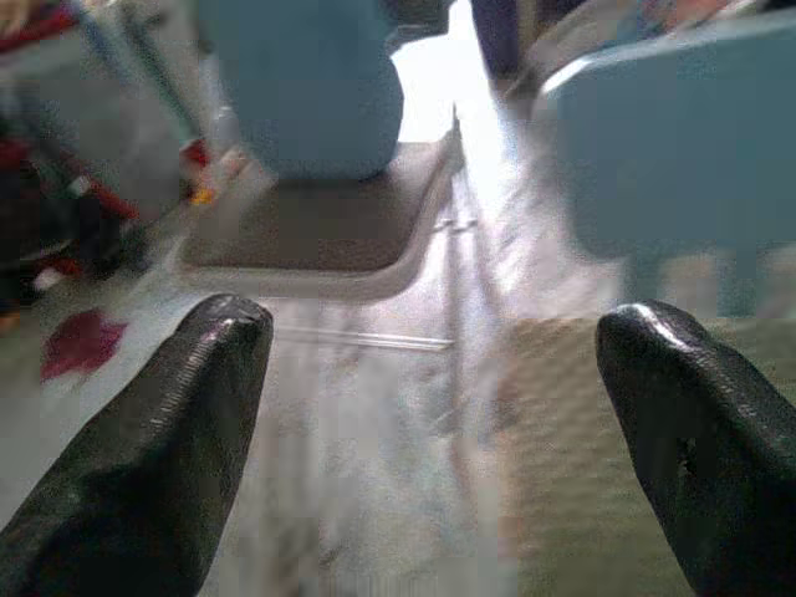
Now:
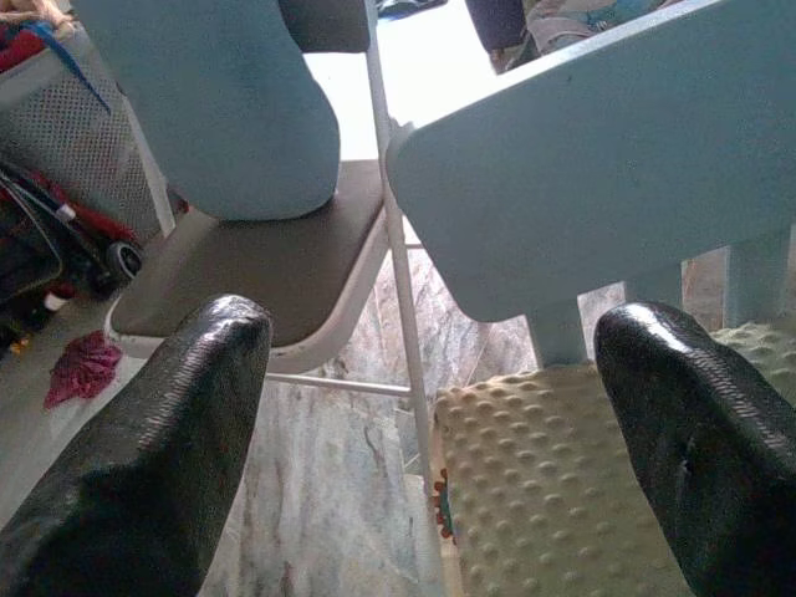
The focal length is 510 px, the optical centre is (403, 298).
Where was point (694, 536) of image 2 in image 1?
on the gripper
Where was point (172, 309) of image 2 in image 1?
[240, 252]
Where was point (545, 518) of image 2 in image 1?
hidden
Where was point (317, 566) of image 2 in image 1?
[345, 518]
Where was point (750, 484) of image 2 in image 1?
on the gripper
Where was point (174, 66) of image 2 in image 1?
[267, 31]
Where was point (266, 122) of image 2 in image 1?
[347, 87]
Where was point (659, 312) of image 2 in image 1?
on the gripper
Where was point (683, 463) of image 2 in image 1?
on the gripper
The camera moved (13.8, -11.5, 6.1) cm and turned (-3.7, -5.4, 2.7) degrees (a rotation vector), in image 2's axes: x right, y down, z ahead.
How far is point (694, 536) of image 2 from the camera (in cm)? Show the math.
Same point in image 1: it moves with the camera, so can't triangulate
Depth by eye ≈ 7.2 cm
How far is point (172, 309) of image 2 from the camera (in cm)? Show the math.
Same point in image 1: (240, 252)
Lens distortion: small
Corrected for the turn = (240, 252) rotated by (3.7, 5.4, -2.7) degrees = (288, 227)
Parallax in x = 288 − 172 = 116 px
Pixels from centre = 288 − 403 = -115 px
Depth = (focal length × move right − pixels from centre × move ahead) ÷ parallax = (510 × 13.8 − (-115) × 6.1) ÷ 116 = (7038 − (-701.5)) ÷ 116 = 7739.5 ÷ 116 = 66.7 cm
